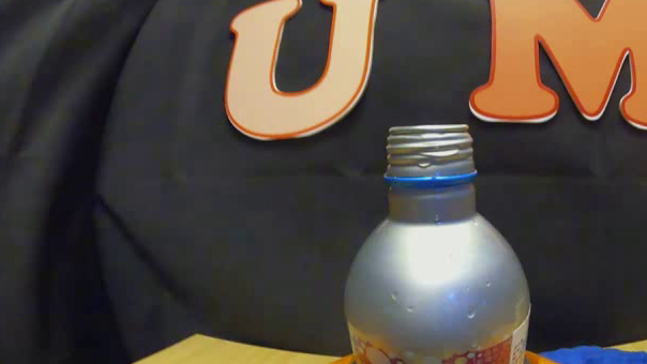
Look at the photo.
true distance the point at [261, 228] to the point at [449, 300] = 16.9in
true distance the point at [360, 50] to the point at [346, 183] = 8.3in
true distance the point at [360, 130] to the point at [611, 5] = 16.6in
which nearer the point at [449, 300] or the point at [360, 130] = The point at [449, 300]
distance from camera to the point at [346, 183] = 17.2in
